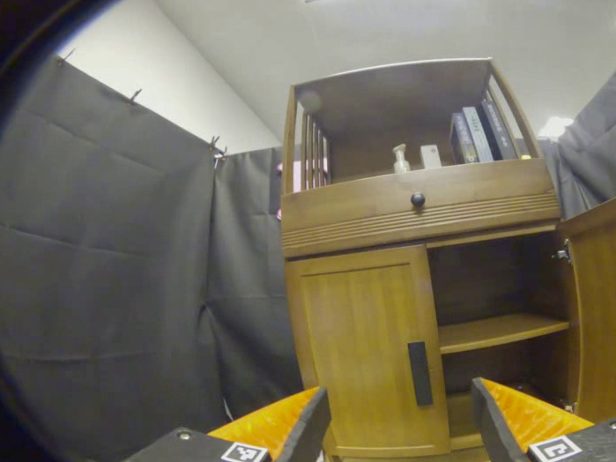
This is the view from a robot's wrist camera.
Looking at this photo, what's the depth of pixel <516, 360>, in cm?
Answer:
About 66.7cm from the camera.
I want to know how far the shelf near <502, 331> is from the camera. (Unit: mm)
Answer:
Depth: 494mm.
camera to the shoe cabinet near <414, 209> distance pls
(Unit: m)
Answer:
Roughly 0.574m from the viewpoint.
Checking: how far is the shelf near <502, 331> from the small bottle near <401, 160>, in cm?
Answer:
approx 71.9cm
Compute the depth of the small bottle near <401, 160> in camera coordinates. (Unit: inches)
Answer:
Estimated at 36.7in.
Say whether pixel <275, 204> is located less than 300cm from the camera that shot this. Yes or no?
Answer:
Yes
